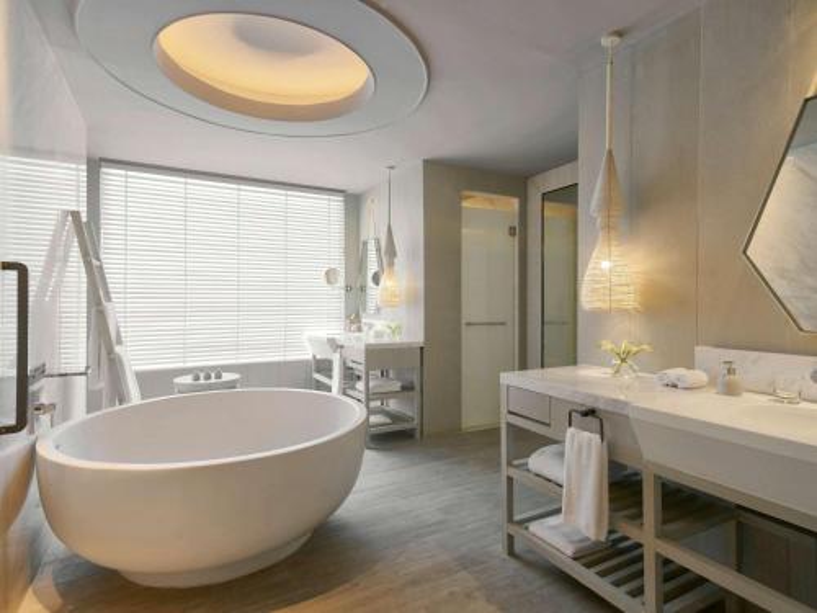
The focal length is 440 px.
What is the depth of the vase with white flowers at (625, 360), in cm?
193.2
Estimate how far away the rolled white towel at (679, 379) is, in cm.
161.9
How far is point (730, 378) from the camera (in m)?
1.521
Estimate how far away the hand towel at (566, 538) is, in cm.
183.9
